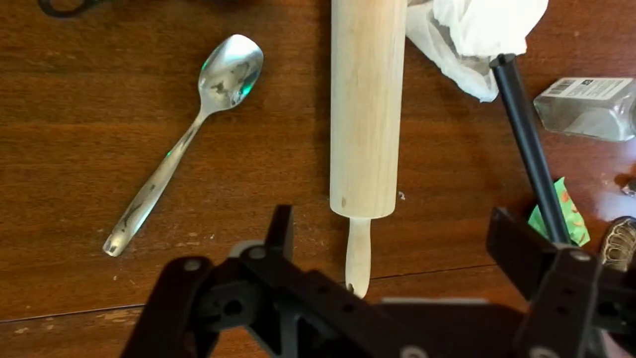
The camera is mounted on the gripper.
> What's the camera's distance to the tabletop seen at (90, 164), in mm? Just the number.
285
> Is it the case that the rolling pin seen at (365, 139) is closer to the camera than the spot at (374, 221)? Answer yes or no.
yes
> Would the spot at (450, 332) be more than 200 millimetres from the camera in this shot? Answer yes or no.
no
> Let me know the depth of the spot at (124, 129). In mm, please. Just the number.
285
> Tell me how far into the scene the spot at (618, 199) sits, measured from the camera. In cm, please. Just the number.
45.2
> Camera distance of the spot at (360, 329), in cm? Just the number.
7.6
